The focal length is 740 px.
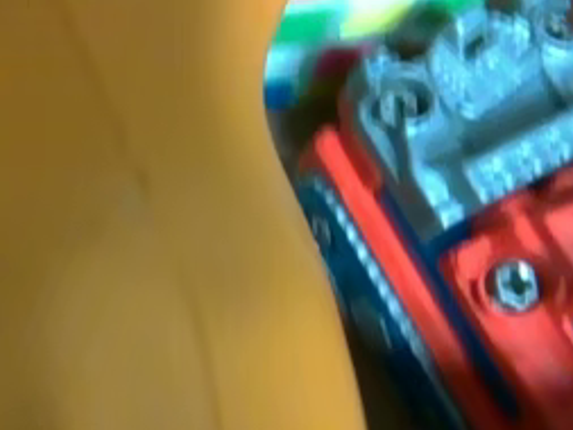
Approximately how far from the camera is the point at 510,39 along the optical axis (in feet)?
0.543

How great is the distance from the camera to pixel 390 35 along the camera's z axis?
174 millimetres

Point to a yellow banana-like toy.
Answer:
(41, 213)

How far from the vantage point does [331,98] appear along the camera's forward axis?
204 millimetres

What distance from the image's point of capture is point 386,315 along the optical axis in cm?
17.9

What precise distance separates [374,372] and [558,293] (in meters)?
0.052

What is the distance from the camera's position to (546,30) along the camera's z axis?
0.167m

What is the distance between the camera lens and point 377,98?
0.167 m

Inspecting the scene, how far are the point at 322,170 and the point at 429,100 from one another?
0.031 metres

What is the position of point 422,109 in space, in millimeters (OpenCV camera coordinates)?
(28, -23, 165)

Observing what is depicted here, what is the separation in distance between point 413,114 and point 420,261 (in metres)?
0.034

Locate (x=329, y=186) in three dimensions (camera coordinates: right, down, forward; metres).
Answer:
(0.009, -0.007, 0.182)

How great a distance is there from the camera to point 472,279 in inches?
6.62

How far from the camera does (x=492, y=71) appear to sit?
0.165 m
